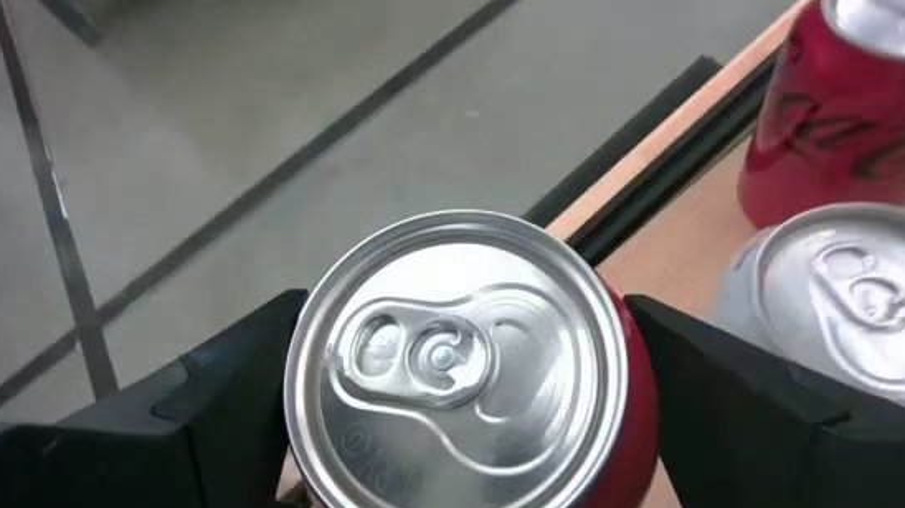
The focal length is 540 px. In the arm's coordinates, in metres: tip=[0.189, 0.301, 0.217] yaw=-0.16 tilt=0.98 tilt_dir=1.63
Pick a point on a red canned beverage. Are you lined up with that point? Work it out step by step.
Red canned beverage: pixel (453, 358)
Where the gripper would land, going straight down: (466, 315)
Offset right in the image ≈ 0.003 m
Offset up in the image ≈ -0.017 m
Image right, in the arm's axes = (cos(yaw), sin(yaw)) = (cos(-0.16), sin(-0.16)) = (0.987, -0.159)
Image up, in the arm's axes = (-sin(yaw), cos(yaw)) = (0.159, 0.987)
Move = offset right × image right + offset up × image up = 0.003 × (0.987, -0.159) + (-0.017) × (0.159, 0.987) = (0.000, -0.017) m
Goal = tip + move = (0.189, 0.301) + (0.000, -0.017) = (0.189, 0.284) m
Distance to move = √(0.000² + (-0.017)²) = 0.017 m
Lined up (within 0.02 m)? 0.017 < 0.02, so yes
